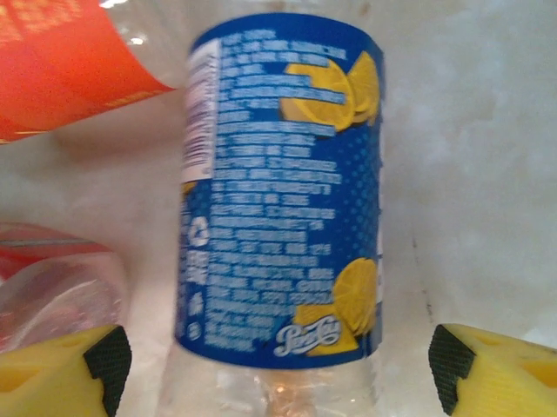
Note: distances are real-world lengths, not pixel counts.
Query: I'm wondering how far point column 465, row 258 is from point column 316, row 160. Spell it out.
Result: eighty-one millimetres
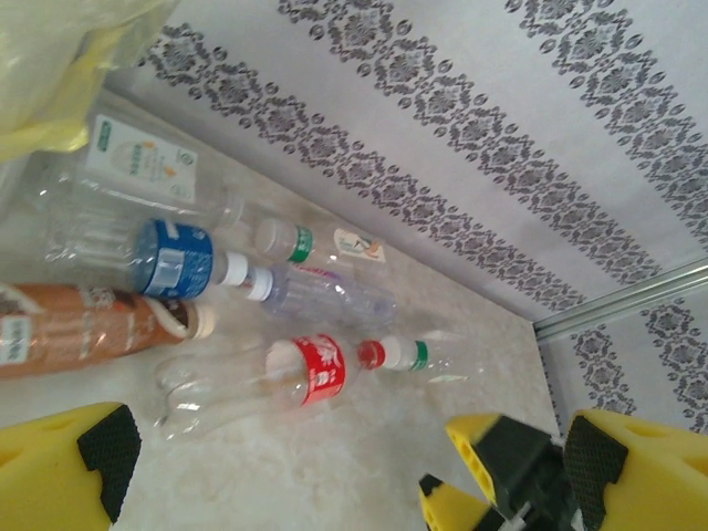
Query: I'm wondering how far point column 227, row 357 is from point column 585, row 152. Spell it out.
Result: four hundred seventy-nine millimetres
